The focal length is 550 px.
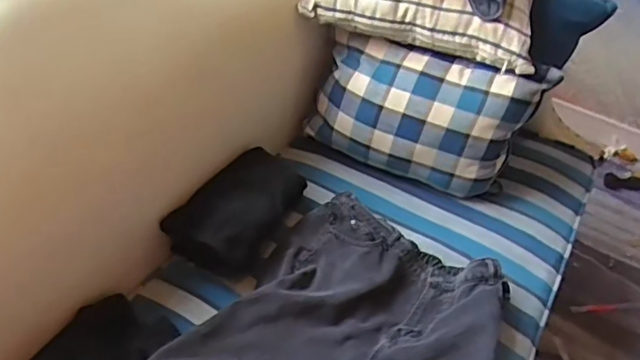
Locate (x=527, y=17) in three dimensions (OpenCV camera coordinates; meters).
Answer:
(0.372, -0.291, 0.980)

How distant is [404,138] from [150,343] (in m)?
0.606

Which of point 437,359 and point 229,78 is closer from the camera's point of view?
point 437,359

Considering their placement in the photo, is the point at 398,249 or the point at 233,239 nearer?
the point at 233,239

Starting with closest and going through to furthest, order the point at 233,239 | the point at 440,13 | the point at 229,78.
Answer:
the point at 233,239, the point at 440,13, the point at 229,78

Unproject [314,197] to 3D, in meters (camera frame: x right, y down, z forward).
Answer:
(-0.011, 0.037, 1.130)

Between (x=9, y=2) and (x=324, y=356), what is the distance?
2.275 feet

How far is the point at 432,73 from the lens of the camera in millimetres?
1055

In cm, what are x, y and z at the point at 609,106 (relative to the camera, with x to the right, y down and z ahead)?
(97.1, -24.5, 183.0)

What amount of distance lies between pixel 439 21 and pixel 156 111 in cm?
54.9

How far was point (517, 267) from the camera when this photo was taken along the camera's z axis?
107.1 centimetres

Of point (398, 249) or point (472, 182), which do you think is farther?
point (472, 182)

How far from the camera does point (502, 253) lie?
1.091m

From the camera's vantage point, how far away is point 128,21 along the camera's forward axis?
0.919 metres

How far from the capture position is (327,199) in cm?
112.2

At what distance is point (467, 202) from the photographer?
1.165 meters

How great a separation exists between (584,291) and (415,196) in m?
0.699

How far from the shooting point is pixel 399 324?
0.954 metres

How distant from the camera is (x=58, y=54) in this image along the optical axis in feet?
2.785

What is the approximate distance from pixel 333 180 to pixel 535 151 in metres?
0.483

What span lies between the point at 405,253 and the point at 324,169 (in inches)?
11.58

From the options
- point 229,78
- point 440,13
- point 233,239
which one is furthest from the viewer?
point 229,78

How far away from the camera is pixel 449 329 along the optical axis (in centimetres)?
92.3
